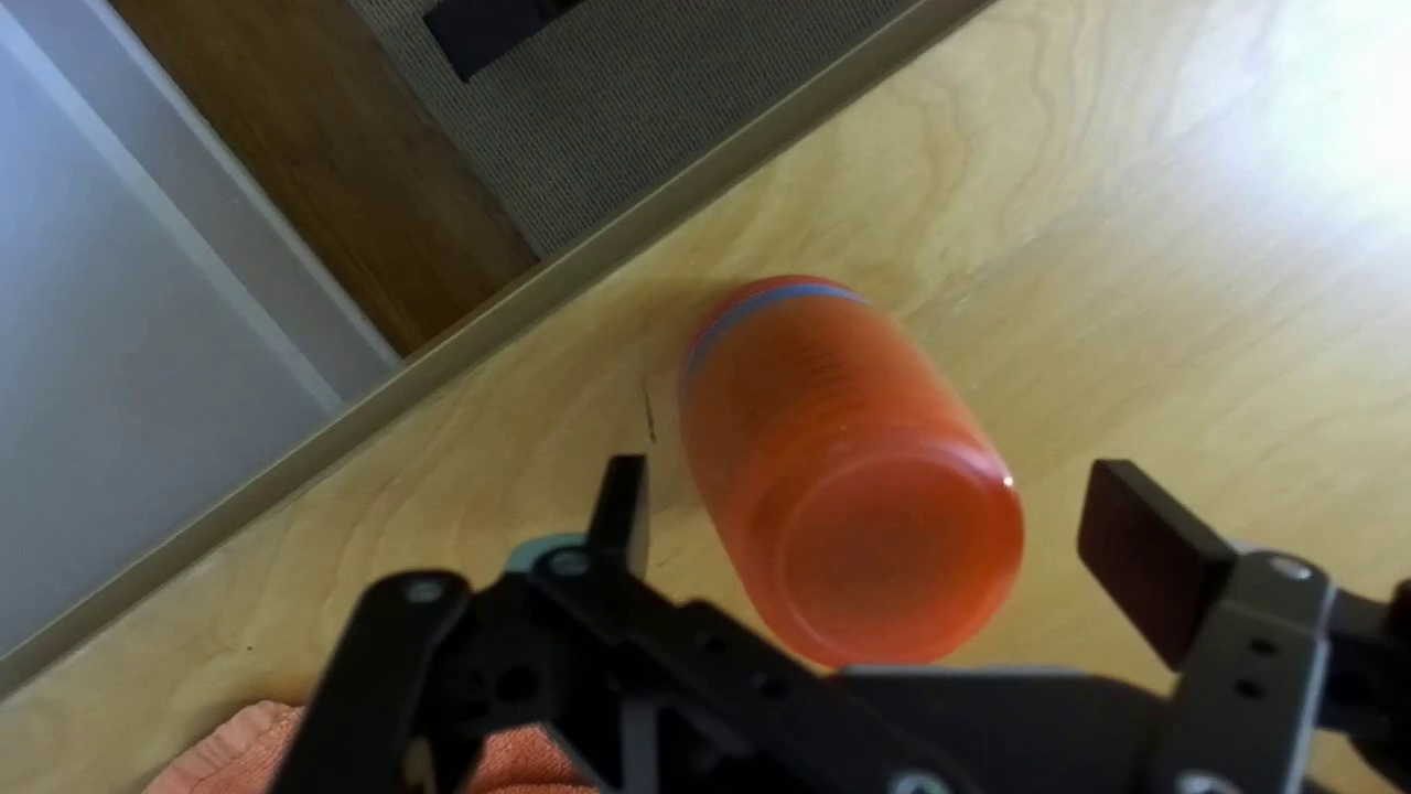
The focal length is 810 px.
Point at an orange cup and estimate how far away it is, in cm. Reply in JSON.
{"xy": [854, 483], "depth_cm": 15.6}
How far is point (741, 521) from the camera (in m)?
0.17
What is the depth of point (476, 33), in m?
0.85
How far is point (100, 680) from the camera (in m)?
0.29
